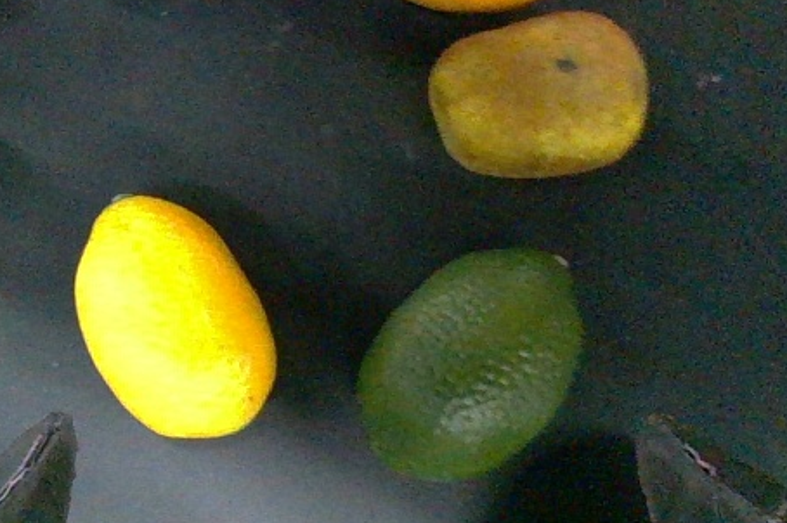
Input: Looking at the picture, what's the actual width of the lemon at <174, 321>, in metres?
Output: 0.051
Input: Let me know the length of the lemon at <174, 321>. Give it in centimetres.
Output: 7.8
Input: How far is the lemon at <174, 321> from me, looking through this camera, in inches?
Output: 7.6
